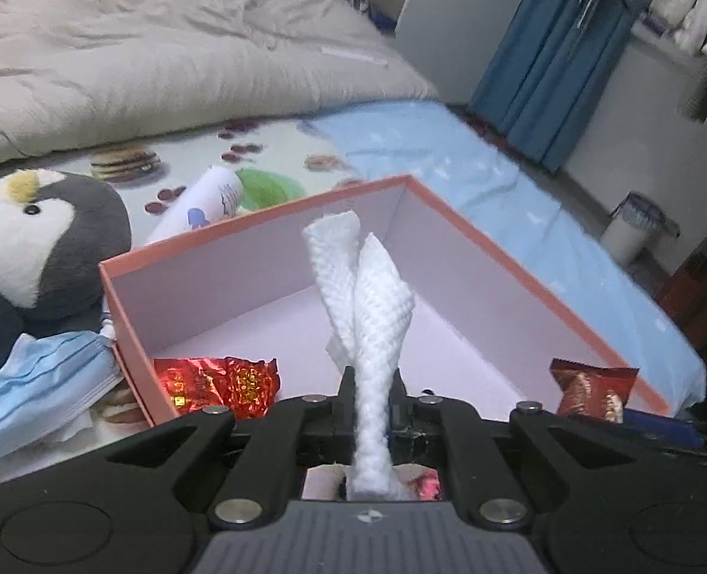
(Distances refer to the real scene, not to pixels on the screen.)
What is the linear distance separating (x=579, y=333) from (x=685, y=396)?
0.433 meters

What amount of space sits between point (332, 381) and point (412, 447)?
29.9cm

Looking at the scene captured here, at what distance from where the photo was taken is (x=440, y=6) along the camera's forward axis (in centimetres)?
171.1

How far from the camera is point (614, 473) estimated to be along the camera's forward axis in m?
0.064

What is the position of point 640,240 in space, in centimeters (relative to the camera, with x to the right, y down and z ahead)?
(131.7, -20.8, 175.3)

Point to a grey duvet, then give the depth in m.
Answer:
(134, 60), 0.522 m

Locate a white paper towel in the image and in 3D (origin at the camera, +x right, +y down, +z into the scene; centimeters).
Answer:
(368, 305), at (0.5, 0.6, 14.1)

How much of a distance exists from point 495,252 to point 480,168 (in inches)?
16.91

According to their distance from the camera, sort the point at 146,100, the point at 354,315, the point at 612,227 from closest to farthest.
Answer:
the point at 354,315 < the point at 146,100 < the point at 612,227

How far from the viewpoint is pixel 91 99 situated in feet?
1.520

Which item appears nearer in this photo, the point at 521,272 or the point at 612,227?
the point at 521,272

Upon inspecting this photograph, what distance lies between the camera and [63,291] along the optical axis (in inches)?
11.83

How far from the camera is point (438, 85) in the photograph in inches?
84.07

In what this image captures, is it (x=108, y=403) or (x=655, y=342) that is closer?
(x=108, y=403)

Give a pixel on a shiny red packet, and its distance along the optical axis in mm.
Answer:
(218,383), 346 mm

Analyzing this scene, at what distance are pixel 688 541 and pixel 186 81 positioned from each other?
65.6 centimetres

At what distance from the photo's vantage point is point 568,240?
691mm

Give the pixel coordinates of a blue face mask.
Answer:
(20, 395)

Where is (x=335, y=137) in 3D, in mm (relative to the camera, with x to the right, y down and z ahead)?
(-29, -236, 686)

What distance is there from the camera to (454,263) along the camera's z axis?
1.440 feet

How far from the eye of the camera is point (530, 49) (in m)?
1.994

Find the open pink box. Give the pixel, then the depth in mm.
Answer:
(266,221), 356 mm

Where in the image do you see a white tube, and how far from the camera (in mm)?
(206, 203), 430 mm
